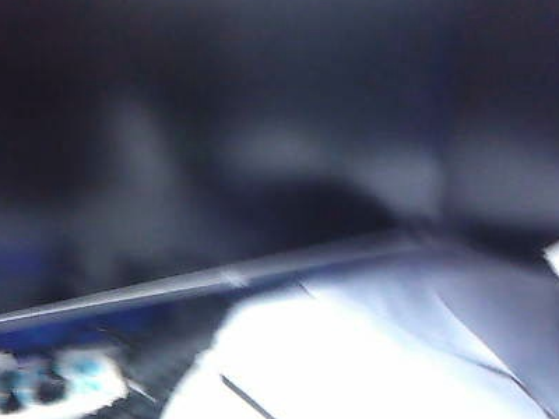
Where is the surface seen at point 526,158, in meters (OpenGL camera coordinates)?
(0.337, 0.070, -0.904)

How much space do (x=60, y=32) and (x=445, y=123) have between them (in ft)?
1.612

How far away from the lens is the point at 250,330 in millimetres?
673

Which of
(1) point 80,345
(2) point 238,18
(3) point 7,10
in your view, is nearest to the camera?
(3) point 7,10

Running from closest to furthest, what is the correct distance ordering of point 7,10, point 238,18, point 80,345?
point 7,10 → point 238,18 → point 80,345

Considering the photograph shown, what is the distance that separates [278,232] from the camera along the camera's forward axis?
29.95 inches

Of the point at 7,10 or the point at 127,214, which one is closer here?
the point at 7,10

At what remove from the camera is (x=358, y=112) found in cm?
75.5

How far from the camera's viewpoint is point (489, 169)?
2.879 feet

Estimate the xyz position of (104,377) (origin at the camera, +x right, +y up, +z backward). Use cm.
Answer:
(-20.1, -19.4, -71.4)

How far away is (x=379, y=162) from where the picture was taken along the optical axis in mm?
800

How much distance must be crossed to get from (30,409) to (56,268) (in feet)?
0.535

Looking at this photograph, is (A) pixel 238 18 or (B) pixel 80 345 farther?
(B) pixel 80 345

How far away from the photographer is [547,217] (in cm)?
96.7

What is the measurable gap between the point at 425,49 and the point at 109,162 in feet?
1.309

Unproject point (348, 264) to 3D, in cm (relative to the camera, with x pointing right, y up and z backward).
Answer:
(8.6, -6.9, -79.7)

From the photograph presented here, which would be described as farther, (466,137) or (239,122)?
(466,137)

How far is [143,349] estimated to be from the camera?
771 mm

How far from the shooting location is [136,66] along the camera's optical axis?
59.7 cm

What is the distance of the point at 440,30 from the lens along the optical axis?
30.35 inches

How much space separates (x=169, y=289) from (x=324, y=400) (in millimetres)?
225

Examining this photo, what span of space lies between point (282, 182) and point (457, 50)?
269 mm

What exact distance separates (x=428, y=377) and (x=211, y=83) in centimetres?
35.3
